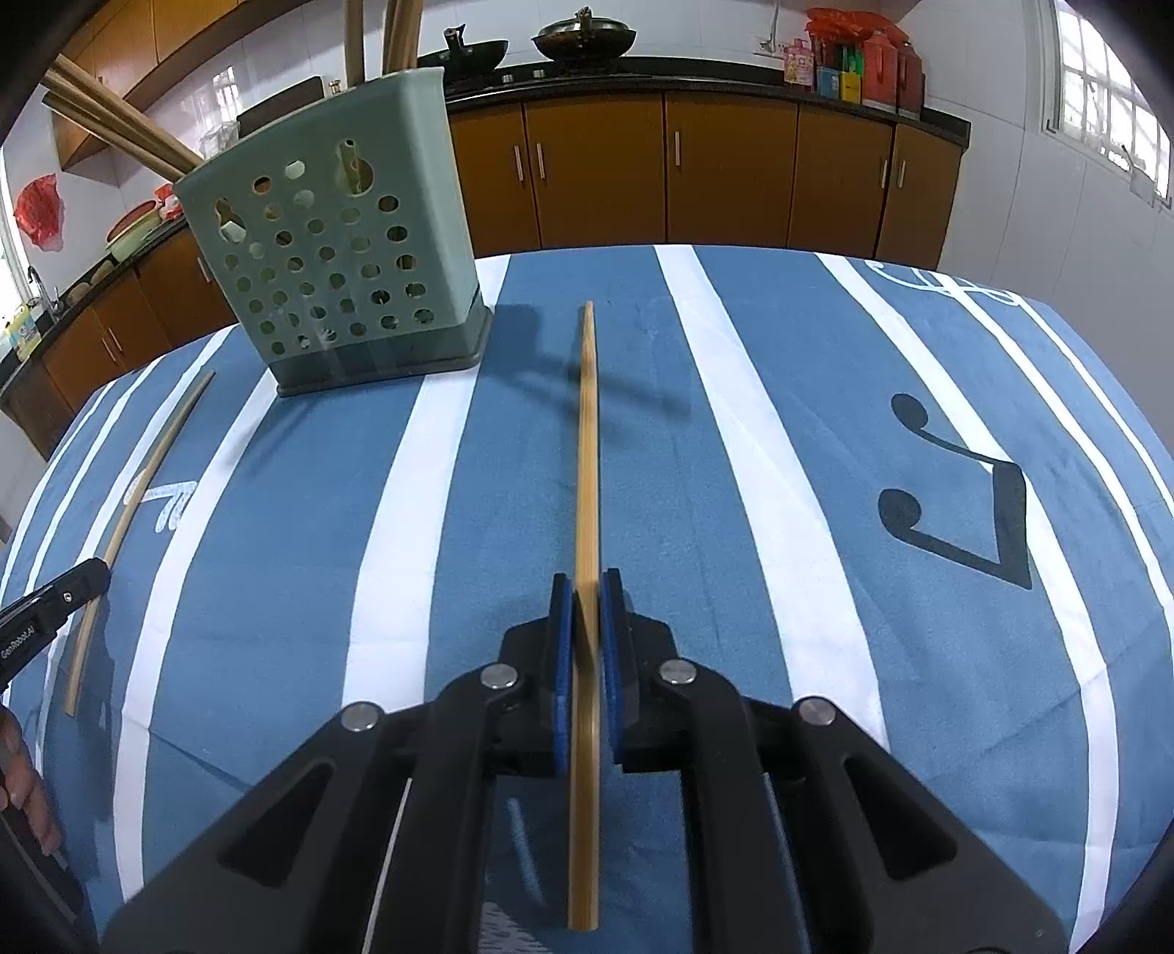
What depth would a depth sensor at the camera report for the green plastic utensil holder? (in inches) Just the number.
5.9
